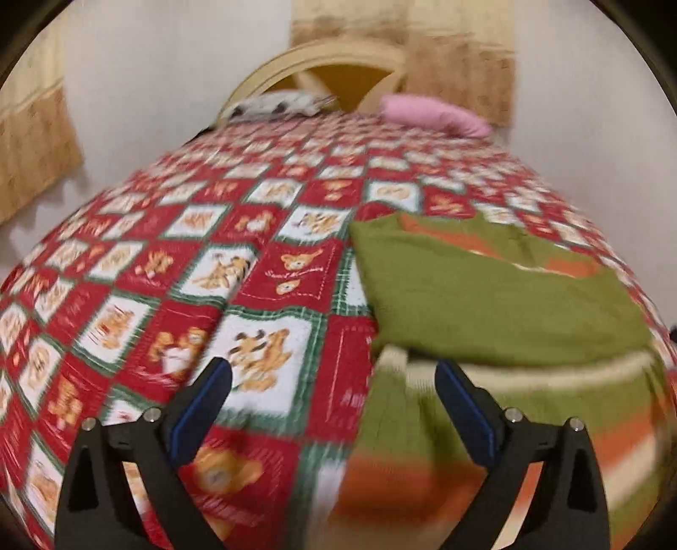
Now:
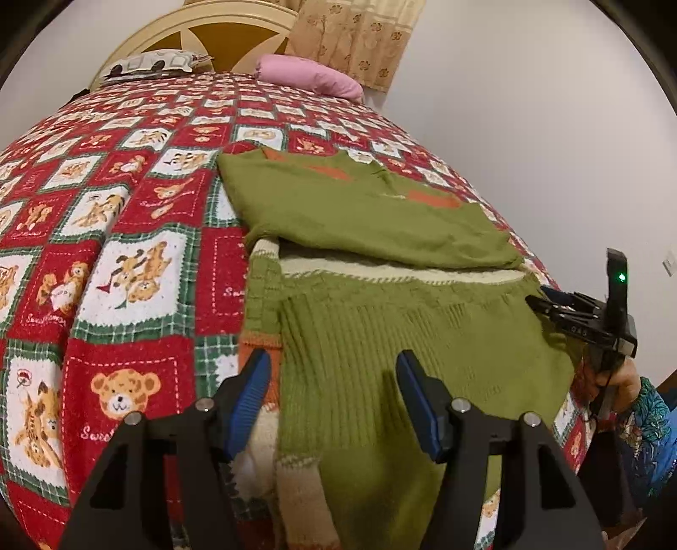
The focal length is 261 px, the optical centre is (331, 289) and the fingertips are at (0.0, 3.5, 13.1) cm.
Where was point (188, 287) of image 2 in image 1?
[306, 387]
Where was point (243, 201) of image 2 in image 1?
[375, 294]
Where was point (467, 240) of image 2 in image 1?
[603, 325]
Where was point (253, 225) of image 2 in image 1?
[383, 327]
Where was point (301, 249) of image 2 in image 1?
[435, 355]
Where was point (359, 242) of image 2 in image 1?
[493, 348]
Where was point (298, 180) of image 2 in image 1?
[435, 259]
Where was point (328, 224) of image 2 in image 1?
[465, 326]
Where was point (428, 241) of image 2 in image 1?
[564, 335]
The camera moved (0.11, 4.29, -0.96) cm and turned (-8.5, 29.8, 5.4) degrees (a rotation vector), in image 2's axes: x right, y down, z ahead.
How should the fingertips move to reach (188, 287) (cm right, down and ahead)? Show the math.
Match in image 1: (306, 387)
Lens distortion: noticeable, but triangulation still works here
Corrected for the turn = (306, 387) rotated by (8.5, -29.8, -5.4) degrees = (162, 368)
Parallax in y = 368 − 287 = 81 px
Pixels from centre = 368 − 289 = 79 px
Depth = (focal length × move down − pixels from centre × move ahead) ÷ parallax = (261 × 4.29 − 79 × (-0.96)) ÷ 81 = (1119.69 − (-75.84)) ÷ 81 = 1195.53 ÷ 81 = 14.8 cm
Right of the camera ≈ -9.0 cm
Down from the camera ≈ -0.2 cm
From the fingertips = (right, down, depth) − fingertips = (-9.0, -0.2, 14.8) − (0.0, 3.5, 13.1) = (-9.0, -3.7, 1.7) cm
Between the fingers? no
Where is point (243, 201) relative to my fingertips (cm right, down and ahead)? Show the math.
Match in image 1: (375, 294)
Lens distortion: too large to triangulate
Estimated depth ≈ 18.6 cm
Right of the camera ≈ -6.8 cm
Down from the camera ≈ -6.8 cm
From the fingertips = (right, down, depth) − fingertips = (-6.8, -6.8, 18.6) − (0.0, 3.5, 13.1) = (-6.8, -10.3, 5.5) cm
Between the fingers? no
